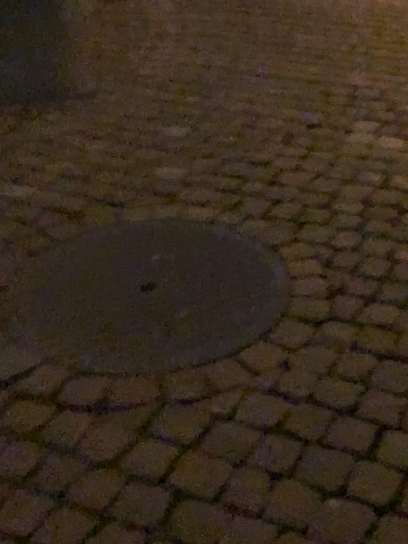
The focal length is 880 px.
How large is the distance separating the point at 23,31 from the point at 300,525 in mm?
2476

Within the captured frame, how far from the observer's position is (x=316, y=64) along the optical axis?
12.6ft

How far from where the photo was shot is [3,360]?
2.05 metres

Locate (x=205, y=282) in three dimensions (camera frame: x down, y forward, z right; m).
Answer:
(0.03, 2.31, 0.00)

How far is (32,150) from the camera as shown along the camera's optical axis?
3.09 meters

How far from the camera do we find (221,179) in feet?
9.38

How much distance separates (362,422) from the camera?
5.93 ft

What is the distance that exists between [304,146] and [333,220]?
0.57 meters

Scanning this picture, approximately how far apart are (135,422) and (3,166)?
141 centimetres

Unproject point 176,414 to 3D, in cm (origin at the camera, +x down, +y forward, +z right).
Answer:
(30, 187, -6)

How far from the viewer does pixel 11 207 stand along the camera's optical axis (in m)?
2.72

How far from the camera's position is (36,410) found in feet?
6.23

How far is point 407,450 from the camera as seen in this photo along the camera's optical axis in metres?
1.73

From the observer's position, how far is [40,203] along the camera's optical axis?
108 inches

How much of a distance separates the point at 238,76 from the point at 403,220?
1.41m

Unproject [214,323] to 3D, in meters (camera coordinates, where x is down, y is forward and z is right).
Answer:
(0.12, 2.15, 0.02)
